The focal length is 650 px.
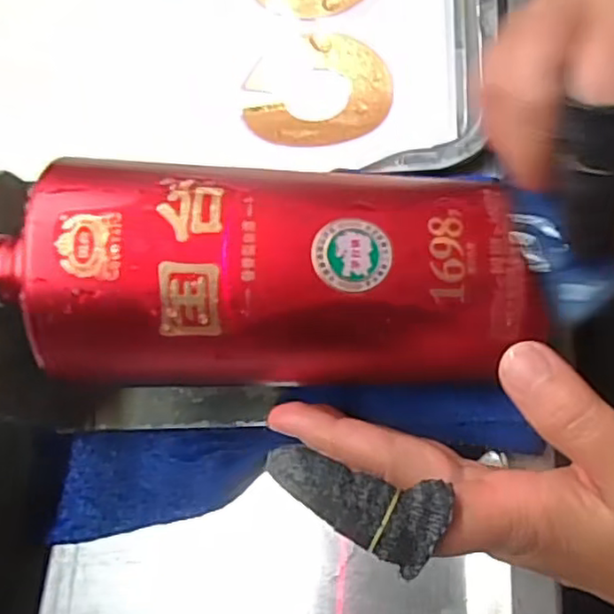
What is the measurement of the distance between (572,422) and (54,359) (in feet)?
0.554

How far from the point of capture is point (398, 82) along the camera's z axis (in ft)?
1.198

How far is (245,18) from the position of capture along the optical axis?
0.405 metres

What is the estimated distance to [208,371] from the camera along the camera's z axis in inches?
9.49

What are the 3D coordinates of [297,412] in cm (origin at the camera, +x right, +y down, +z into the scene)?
(-0.1, 3.9, 24.4)

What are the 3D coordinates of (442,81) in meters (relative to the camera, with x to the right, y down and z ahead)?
(0.078, -0.125, 0.357)

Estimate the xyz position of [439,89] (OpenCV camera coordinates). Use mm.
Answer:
(76, -120, 356)

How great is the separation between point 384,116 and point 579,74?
197 mm

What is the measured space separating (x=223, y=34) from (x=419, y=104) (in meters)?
0.130

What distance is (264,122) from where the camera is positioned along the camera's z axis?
1.206 feet

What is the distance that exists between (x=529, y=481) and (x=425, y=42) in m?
0.271

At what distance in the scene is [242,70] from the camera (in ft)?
1.289

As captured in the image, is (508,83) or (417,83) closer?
(508,83)

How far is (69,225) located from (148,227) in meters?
0.023

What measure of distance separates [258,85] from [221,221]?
192 millimetres

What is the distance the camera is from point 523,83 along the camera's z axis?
17.6cm

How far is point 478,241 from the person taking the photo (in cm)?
22.1

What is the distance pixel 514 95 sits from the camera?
0.178m

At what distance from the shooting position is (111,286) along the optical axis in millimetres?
219
